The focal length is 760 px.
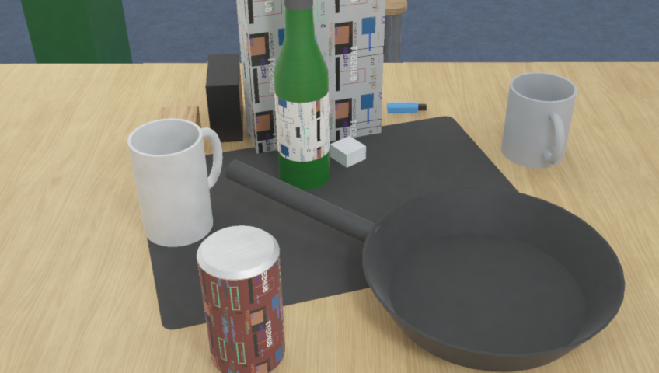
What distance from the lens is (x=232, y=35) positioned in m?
3.228

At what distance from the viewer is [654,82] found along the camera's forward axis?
110.5 centimetres

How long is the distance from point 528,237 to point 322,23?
335mm

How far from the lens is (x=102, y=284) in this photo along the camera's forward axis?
2.493 ft

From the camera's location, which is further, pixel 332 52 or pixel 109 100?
pixel 109 100

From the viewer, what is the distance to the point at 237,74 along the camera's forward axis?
95.6cm

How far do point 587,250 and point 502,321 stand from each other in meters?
0.120

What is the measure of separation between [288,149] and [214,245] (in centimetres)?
26.7

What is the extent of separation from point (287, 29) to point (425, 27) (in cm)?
257.3

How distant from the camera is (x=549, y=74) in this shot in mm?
931

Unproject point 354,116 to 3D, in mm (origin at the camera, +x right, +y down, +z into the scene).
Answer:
(32, -89, 967)

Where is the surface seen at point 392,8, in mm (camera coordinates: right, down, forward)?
(185, -527, 2257)

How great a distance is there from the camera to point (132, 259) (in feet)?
2.595

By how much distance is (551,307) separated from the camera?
0.720 m

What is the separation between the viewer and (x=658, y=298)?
28.96 inches

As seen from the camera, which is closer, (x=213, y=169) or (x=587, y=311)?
(x=587, y=311)

